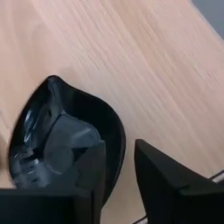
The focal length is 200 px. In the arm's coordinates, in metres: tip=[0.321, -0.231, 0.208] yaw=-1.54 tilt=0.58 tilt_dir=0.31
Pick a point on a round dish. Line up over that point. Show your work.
Round dish: pixel (66, 146)
Where the gripper would land: (123, 149)
Gap right in the picture ≈ -0.038 m
Gap up in the picture ≈ 0.001 m
Picture right, in the arm's axes = (cos(yaw), sin(yaw)) = (cos(-1.54), sin(-1.54)) = (0.031, -1.000)
Picture up, in the arm's axes = (-sin(yaw), cos(yaw)) = (1.000, 0.031)
Move = gap right × picture right + gap up × picture up = -0.038 × (0.031, -1.000) + 0.001 × (1.000, 0.031) = (0.000, 0.038) m
Target = tip + move = (0.321, -0.231) + (0.000, 0.038) = (0.321, -0.193) m
Length of the move = √(0.000² + 0.038²) = 0.038 m
Already lined up (within 0.02 m)? 0.038 ≥ 0.02, so no
